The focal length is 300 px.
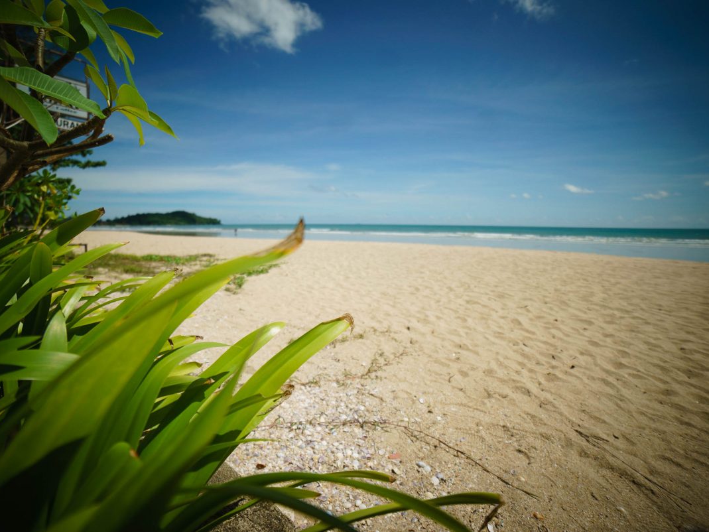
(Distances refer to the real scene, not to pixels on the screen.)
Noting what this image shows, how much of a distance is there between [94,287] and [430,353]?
9.66 feet

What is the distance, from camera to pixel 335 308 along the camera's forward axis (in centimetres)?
473

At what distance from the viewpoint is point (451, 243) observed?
20.4 m

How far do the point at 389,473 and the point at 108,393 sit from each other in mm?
1717

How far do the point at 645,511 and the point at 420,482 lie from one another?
117 cm

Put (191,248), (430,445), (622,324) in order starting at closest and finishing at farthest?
(430,445), (622,324), (191,248)

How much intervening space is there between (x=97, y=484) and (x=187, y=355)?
374mm

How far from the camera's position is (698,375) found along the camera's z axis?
3124 millimetres

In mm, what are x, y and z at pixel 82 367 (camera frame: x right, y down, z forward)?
(-343, 127, 360)

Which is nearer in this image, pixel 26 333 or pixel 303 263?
pixel 26 333

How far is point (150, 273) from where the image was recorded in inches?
249

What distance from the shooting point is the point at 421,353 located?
10.8 ft

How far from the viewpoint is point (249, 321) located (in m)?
4.00

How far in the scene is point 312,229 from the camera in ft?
151

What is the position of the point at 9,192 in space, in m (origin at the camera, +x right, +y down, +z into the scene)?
(-2.76, -0.58, 2.26)

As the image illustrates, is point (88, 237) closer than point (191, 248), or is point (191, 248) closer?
point (191, 248)

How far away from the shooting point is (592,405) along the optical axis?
2574 millimetres

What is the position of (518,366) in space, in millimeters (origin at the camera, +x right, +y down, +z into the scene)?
(1642, 1011, 3119)

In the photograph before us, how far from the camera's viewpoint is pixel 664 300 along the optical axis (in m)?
5.75

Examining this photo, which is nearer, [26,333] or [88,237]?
[26,333]

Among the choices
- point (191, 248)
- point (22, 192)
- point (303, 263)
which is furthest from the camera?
point (191, 248)

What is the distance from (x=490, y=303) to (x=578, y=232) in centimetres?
4924

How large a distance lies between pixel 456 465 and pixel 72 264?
83.1 inches
